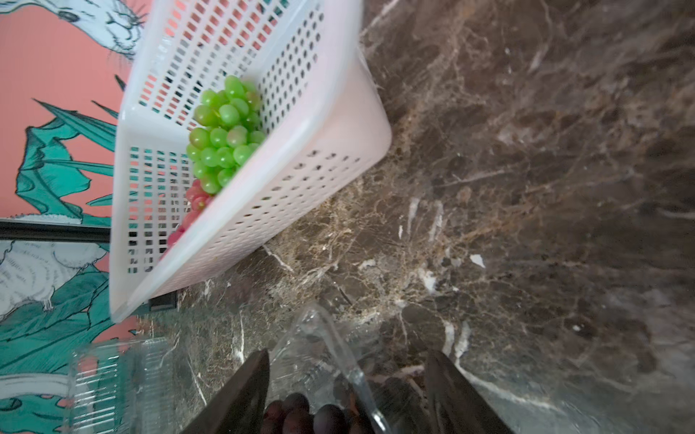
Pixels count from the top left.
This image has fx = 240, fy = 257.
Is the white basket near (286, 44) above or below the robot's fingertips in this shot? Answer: above
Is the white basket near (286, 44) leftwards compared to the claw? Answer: yes
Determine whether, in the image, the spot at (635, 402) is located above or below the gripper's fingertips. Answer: below
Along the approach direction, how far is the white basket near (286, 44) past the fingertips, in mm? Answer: 256 mm
